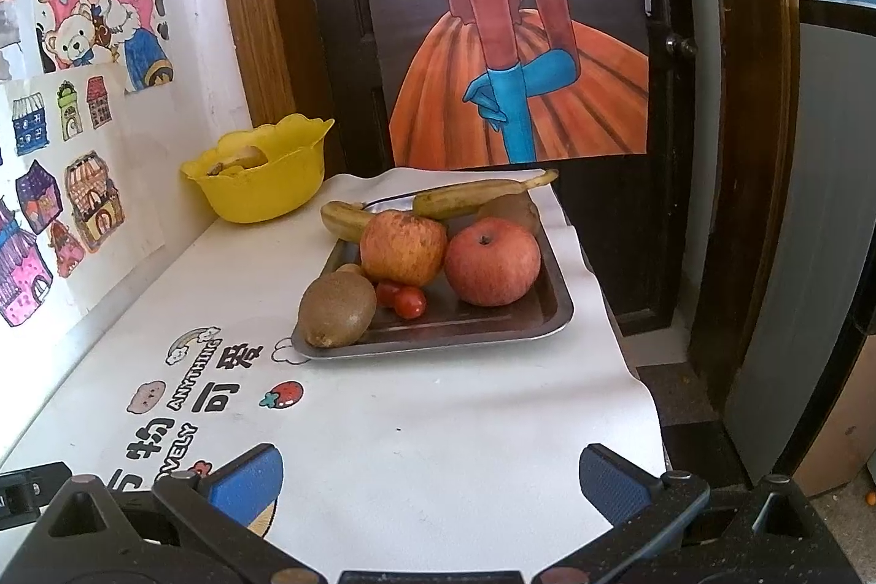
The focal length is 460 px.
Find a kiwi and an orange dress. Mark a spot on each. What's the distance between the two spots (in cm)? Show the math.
Kiwi: pixel (338, 306), depth ≈ 31.5 cm
Orange dress: pixel (597, 115), depth ≈ 89.5 cm
Difference across the image ≈ 64.7 cm
Depth difference = 89.5 − 31.5 = 58.0 cm
Distance = √(difference across the image² + depth difference²) = √(64.7² + 58.0²) = 86.9 cm
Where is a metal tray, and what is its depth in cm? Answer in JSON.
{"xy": [450, 322], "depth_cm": 34.1}
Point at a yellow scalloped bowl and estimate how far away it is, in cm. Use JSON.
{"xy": [280, 186], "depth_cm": 54.2}
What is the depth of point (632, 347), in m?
1.238
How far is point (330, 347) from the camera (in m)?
0.318
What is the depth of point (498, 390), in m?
0.281
